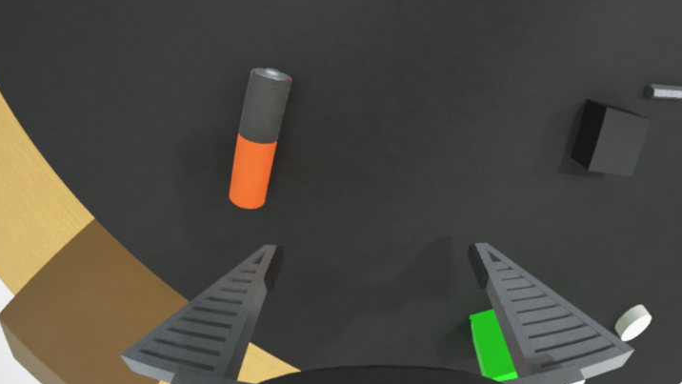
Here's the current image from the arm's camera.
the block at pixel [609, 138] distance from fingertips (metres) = 0.10
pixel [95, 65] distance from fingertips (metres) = 0.15
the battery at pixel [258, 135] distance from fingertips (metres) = 0.06
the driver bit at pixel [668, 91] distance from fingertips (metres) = 0.15
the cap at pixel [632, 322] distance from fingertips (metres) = 0.20
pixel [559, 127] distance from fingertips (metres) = 0.09
